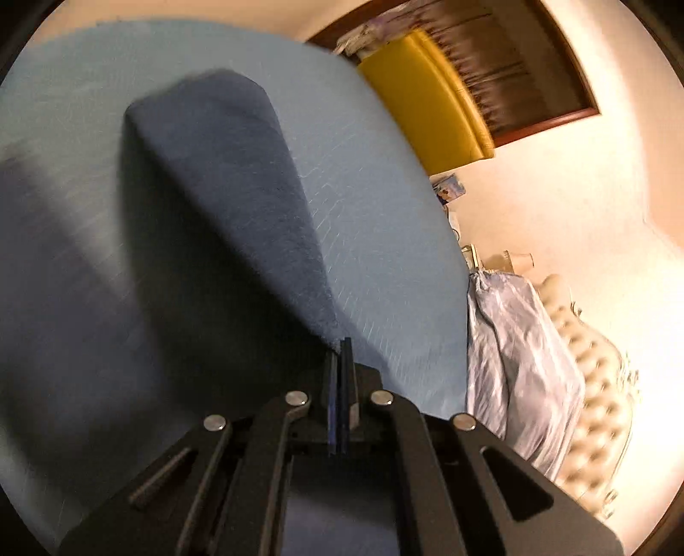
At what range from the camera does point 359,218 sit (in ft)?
1.662

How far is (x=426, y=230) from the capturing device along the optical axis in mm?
914

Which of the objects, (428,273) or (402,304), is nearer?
(402,304)

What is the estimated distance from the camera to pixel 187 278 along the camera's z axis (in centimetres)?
19.7

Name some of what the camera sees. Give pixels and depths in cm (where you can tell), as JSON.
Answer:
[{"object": "tufted headboard", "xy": [599, 385]}, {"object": "bed", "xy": [372, 240], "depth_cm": 52.6}, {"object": "pant leg", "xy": [222, 205]}]

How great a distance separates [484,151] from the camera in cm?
115.8

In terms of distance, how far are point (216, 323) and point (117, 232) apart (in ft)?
0.393

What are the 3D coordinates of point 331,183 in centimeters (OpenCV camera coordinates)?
(-1.7, -17.7, 46.2)

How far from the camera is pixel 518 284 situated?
131.7cm

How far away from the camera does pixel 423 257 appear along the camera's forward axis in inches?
30.68

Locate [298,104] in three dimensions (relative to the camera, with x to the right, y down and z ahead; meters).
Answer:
(-0.089, -0.365, 0.455)

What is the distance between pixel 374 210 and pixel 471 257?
1.800 metres

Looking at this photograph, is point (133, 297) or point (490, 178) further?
point (490, 178)

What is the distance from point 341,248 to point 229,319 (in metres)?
0.247

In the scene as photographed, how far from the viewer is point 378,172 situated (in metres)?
0.693

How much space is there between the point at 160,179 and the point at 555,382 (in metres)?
1.175

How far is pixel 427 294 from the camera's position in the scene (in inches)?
27.96

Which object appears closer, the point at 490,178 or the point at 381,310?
the point at 381,310
